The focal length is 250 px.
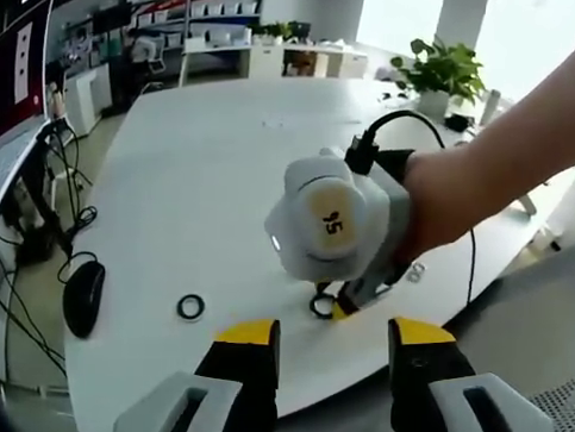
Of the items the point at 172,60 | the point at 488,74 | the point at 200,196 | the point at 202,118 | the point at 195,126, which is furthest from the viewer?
the point at 172,60

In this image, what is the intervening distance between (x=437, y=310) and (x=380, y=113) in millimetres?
721

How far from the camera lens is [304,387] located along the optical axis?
0.207 metres

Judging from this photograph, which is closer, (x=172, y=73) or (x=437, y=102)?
(x=437, y=102)

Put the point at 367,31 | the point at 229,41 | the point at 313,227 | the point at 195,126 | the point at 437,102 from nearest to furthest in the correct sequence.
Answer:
the point at 313,227 < the point at 195,126 < the point at 437,102 < the point at 229,41 < the point at 367,31

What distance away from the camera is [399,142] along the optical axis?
24.19 inches

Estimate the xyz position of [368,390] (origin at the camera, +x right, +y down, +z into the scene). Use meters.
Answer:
(0.073, 0.179, 0.201)

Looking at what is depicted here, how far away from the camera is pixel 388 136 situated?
63.8 cm

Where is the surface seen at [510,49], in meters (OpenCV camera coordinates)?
(2.090, -1.674, 1.309)

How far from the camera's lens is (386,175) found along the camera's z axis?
14.0 centimetres

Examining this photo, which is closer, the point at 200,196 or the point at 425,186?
the point at 425,186

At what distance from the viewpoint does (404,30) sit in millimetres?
2519

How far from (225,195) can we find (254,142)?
7.76 inches

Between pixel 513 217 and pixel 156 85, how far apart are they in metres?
4.453

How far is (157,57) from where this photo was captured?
3044 mm

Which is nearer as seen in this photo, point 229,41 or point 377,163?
point 377,163

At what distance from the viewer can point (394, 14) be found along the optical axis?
8.286 ft

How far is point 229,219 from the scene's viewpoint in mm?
374

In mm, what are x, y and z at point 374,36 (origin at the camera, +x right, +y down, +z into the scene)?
(1218, -2790, 2999)

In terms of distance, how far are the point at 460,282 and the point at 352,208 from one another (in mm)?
302

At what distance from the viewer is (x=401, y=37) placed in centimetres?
261.1

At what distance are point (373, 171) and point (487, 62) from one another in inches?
114.32

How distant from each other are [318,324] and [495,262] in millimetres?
323
